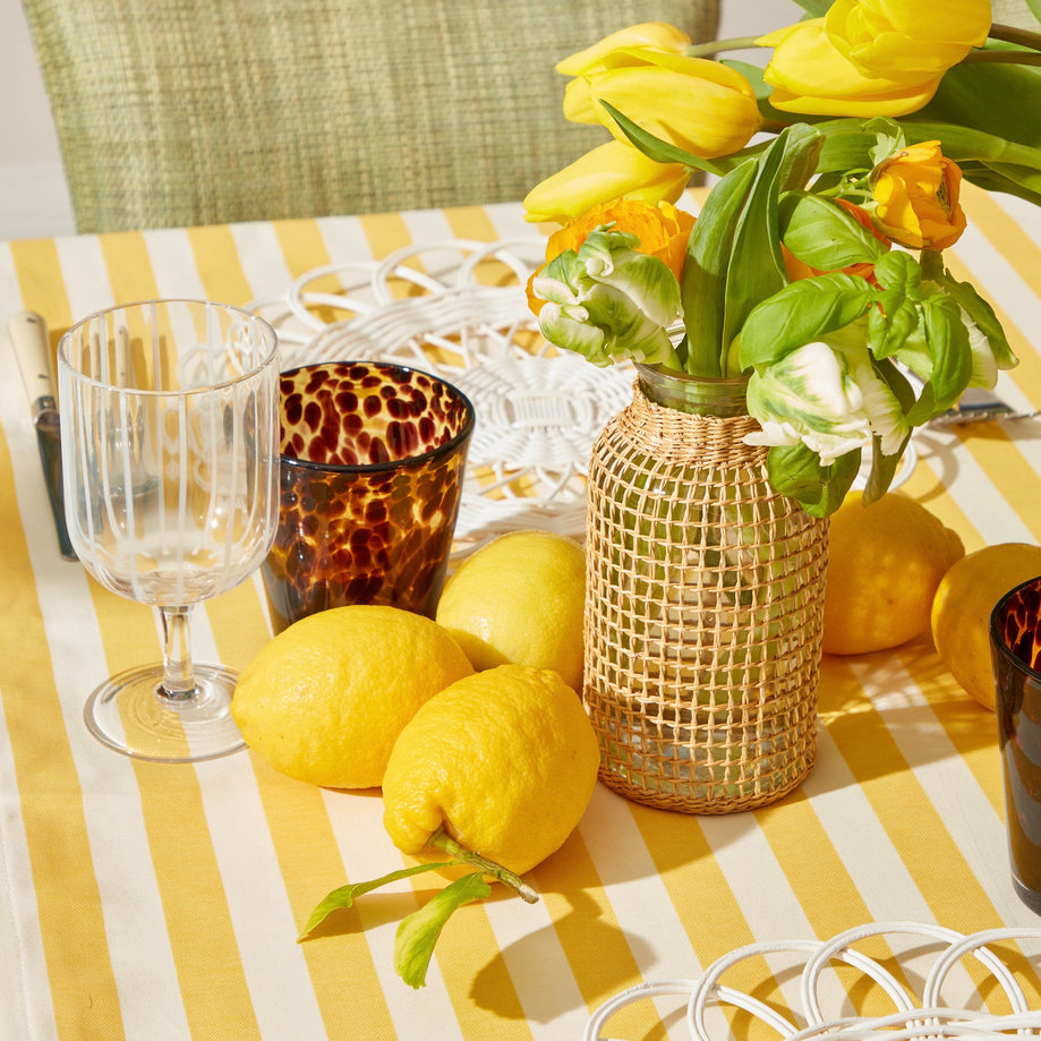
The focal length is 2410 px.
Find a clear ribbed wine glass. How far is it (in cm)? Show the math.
Location: (169, 498)
Endpoints: (169, 759), (172, 300)
Span in the image = √((172 - 169)² + (759 - 300)²) = 459 px
Actual span ≈ 17.2 cm
Distance = focal length · actual span / span in the image = 2410 · 17.2 / 459 = 90.3 cm
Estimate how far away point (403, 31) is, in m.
1.516
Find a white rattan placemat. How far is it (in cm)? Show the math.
Location: (480, 358)
Endpoints: (324, 265), (902, 480)
Span in the image = √((902 - 324)² + (480 - 265)²) = 617 px
Actual span ≈ 29.5 cm
Distance = focal length · actual span / span in the image = 2410 · 29.5 / 617 = 115.2 cm
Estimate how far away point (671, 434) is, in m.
0.855
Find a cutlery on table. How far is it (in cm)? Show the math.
Location: (43, 411)
Endpoints: (26, 310), (67, 561)
Span in the image = √((67 - 26)² + (561 - 310)²) = 254 px
Actual span ≈ 11.5 cm
Distance = focal length · actual span / span in the image = 2410 · 11.5 / 254 = 109.1 cm
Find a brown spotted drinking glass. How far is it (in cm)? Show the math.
Location: (366, 487)
Endpoints: (336, 607), (393, 365)
Span in the image = √((393 - 336)² + (607 - 365)²) = 249 px
Actual span ≈ 9.7 cm
Distance = focal length · actual span / span in the image = 2410 · 9.7 / 249 = 93.9 cm
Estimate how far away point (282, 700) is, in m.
0.866
